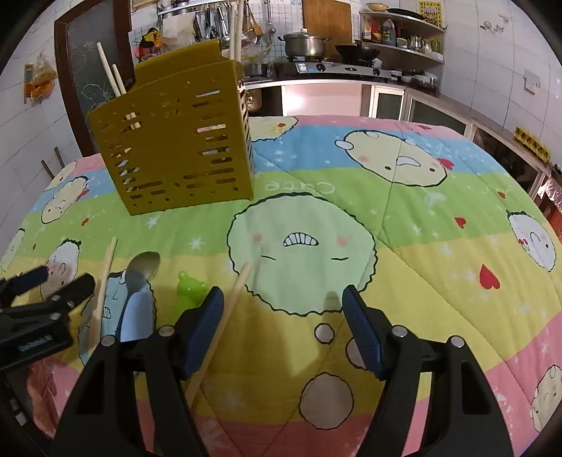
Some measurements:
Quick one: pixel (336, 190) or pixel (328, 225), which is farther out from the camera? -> pixel (336, 190)
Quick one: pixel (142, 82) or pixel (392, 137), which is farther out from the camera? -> pixel (392, 137)
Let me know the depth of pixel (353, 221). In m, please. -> 0.174 m
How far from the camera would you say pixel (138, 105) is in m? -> 0.130 m
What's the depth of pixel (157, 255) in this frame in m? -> 0.159 m
